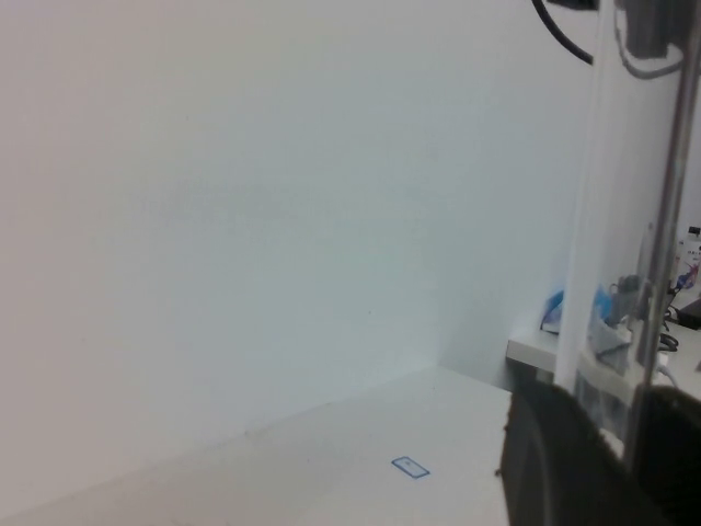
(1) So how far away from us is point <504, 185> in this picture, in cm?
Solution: About 85.6 cm.
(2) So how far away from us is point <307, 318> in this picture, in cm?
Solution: About 64.6 cm.
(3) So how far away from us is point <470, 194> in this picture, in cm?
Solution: About 80.4 cm.
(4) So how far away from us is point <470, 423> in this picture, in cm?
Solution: About 71.5 cm.
